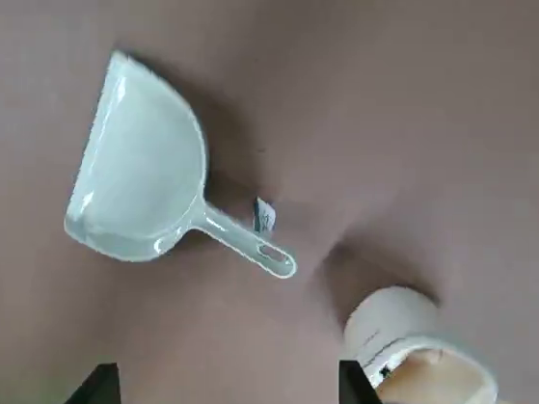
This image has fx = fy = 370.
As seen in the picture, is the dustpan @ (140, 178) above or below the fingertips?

above

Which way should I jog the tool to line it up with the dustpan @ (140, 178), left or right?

left

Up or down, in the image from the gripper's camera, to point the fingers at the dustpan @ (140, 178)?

up

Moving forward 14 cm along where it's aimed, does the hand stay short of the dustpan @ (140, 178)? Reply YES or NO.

YES

